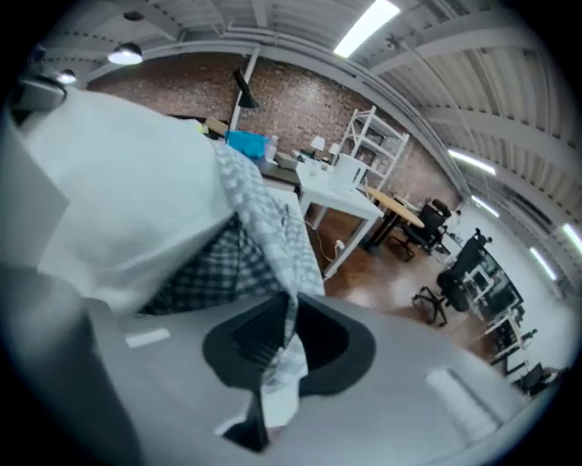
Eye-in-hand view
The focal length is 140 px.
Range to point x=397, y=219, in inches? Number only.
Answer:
67.5
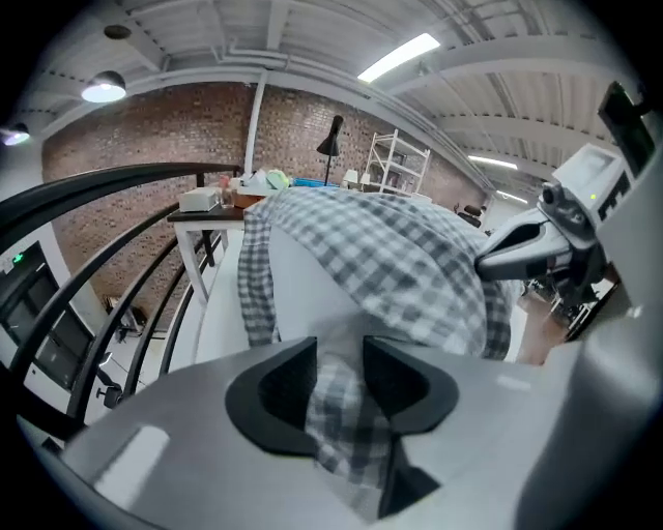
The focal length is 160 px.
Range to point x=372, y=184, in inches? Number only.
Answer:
107.2
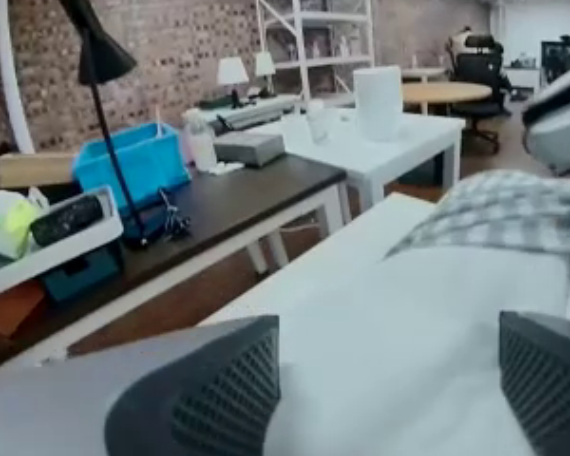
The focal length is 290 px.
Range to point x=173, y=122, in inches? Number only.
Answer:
98.0
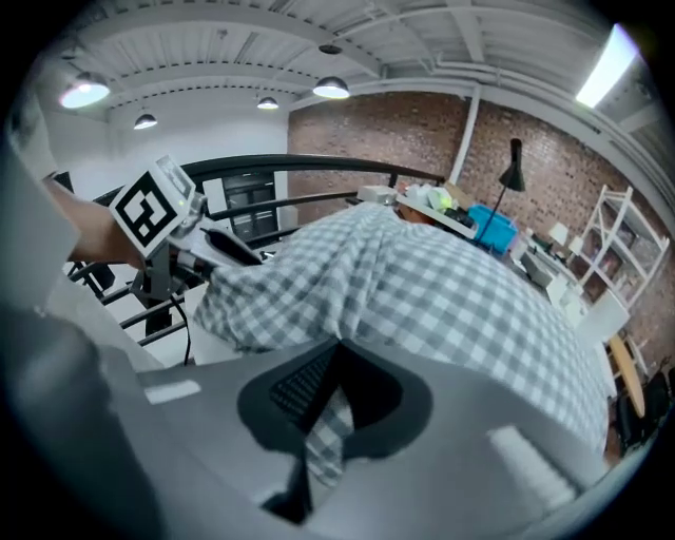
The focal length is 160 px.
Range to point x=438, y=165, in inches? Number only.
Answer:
83.8
